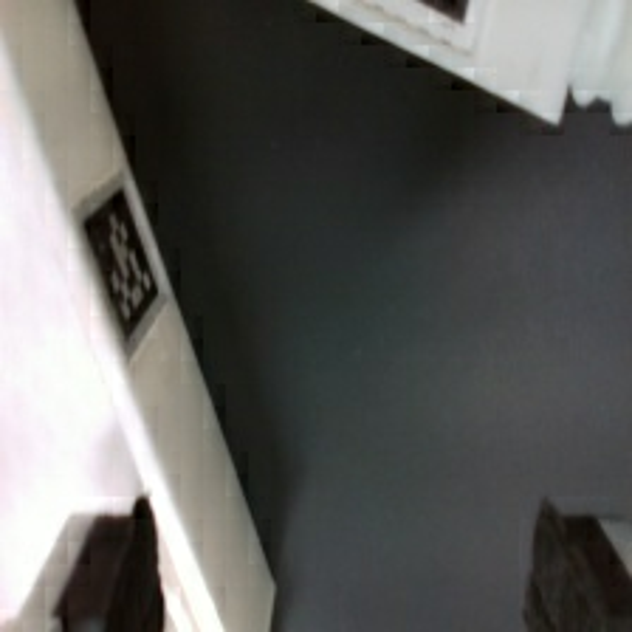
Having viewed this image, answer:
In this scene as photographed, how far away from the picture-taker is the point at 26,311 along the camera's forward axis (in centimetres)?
14.8

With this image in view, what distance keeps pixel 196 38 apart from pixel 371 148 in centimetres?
5.2

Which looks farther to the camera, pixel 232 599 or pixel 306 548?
pixel 306 548

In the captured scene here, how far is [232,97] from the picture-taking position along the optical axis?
0.418ft

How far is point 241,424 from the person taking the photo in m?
0.15

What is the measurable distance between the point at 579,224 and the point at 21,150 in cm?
14.5

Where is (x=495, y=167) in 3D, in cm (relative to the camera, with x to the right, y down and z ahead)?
(4.9, -2.3, 12.5)

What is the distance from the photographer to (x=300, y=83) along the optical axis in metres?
0.12

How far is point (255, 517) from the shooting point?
0.518ft

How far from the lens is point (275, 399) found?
0.15m

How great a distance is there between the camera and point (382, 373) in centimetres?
14.2

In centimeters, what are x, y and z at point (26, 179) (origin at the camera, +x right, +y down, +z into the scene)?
(-7.0, -1.8, 10.6)

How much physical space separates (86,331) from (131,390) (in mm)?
14

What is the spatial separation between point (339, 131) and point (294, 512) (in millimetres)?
76

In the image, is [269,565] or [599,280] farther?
[269,565]

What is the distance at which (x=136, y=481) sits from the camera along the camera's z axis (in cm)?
15.9

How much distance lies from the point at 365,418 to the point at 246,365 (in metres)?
0.04

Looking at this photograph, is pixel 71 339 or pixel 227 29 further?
pixel 71 339

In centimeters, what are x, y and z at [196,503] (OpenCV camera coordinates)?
(-3.6, 3.2, 13.0)

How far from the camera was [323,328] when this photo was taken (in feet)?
0.46
